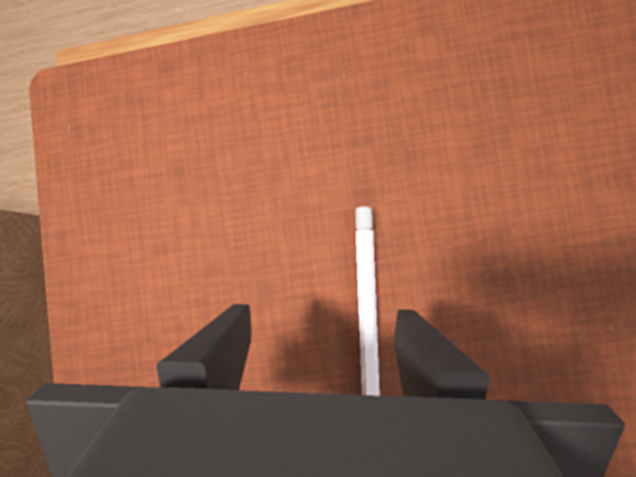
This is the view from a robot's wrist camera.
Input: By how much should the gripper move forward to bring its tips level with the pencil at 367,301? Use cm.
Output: The pencil at 367,301 is 3.9 cm ahead.
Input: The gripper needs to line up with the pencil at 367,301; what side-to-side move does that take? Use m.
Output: Close to 0.020 m right.
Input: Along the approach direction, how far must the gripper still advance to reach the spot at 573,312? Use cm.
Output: The spot at 573,312: 3.9 cm.
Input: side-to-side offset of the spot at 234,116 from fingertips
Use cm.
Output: Around 4.8 cm left.
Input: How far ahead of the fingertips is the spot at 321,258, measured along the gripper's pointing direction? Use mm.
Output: 55 mm or so.
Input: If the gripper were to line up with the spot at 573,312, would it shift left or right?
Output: Right!
